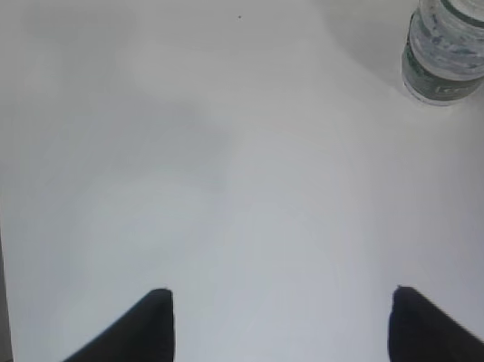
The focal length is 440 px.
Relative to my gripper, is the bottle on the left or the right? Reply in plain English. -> Confirmed: right.
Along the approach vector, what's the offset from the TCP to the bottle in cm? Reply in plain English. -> About 14.3 cm, forward only.
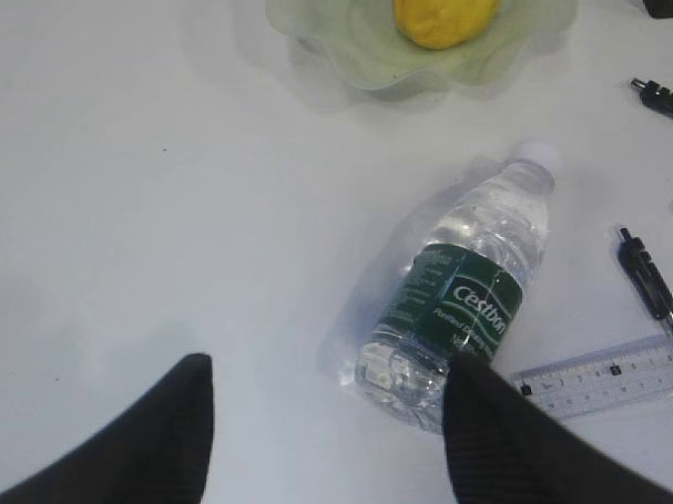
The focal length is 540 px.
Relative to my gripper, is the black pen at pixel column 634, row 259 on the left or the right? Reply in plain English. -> Confirmed: right.
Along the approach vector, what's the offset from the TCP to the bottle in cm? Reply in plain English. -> About 14.3 cm, forward only.
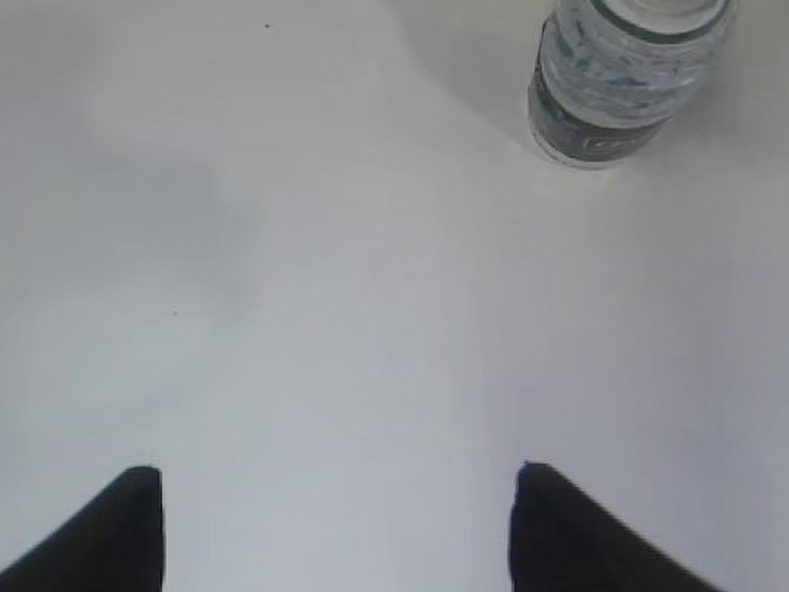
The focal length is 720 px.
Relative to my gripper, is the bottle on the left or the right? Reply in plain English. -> Confirmed: right.
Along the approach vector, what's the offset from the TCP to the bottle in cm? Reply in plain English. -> About 14.3 cm, forward only.
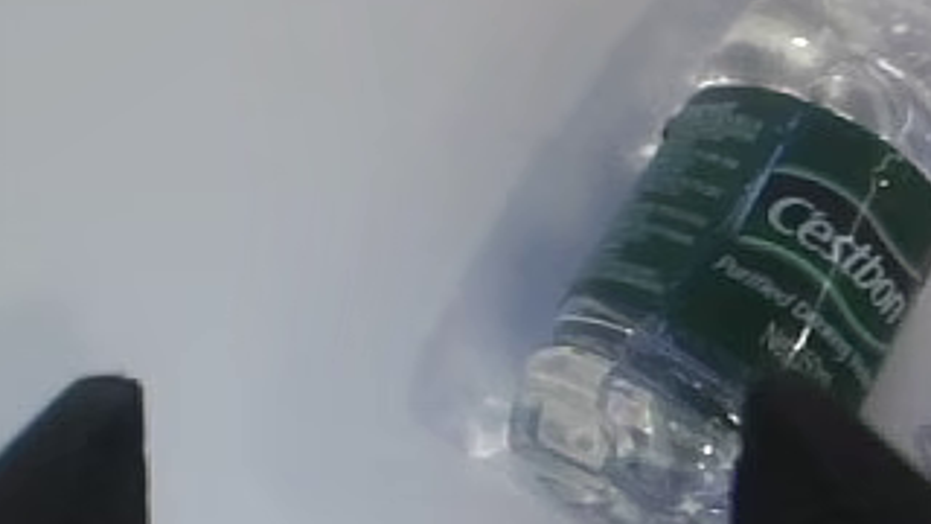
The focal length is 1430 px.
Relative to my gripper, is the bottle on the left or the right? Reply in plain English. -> Confirmed: right.
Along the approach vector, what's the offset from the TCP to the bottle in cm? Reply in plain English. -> About 14.2 cm, forward only.
